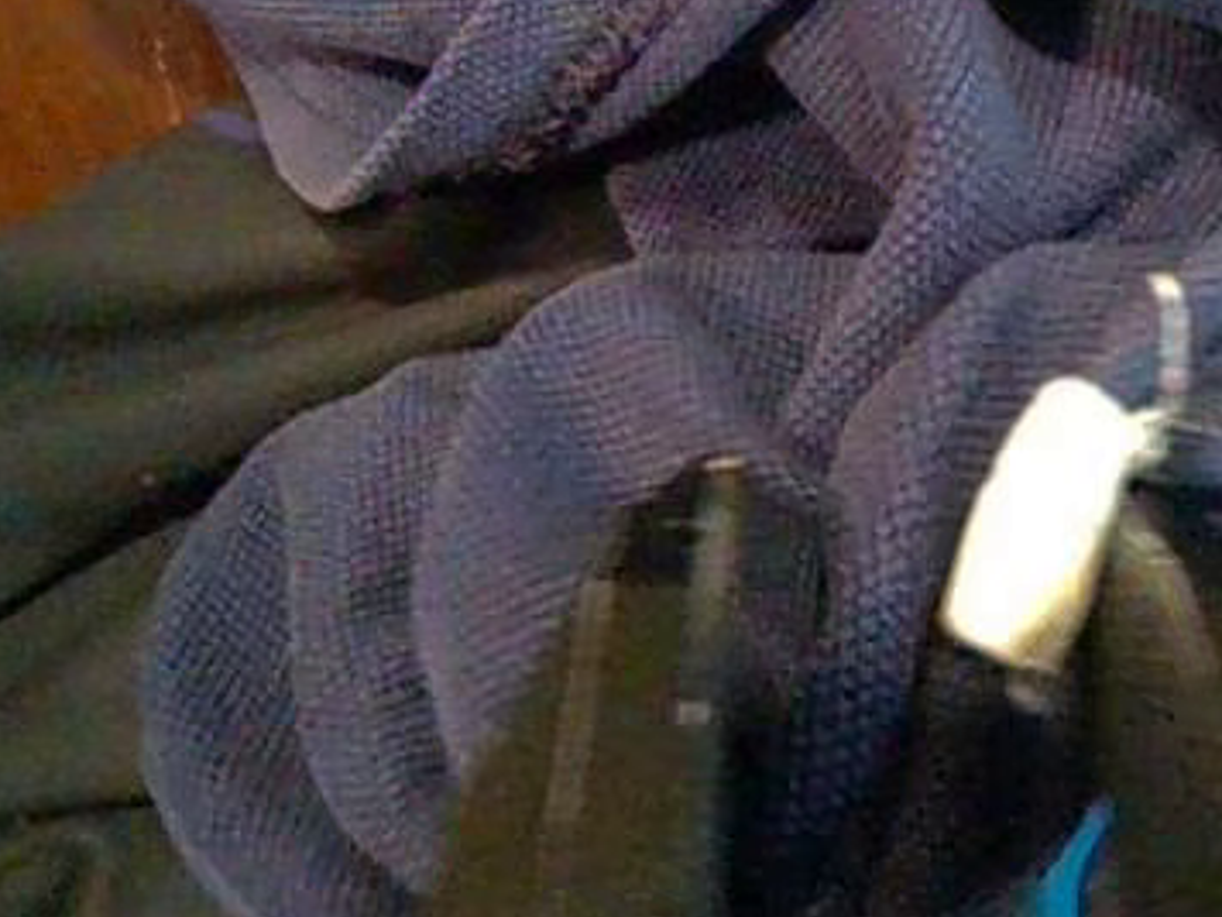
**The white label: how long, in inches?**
0.7 in.

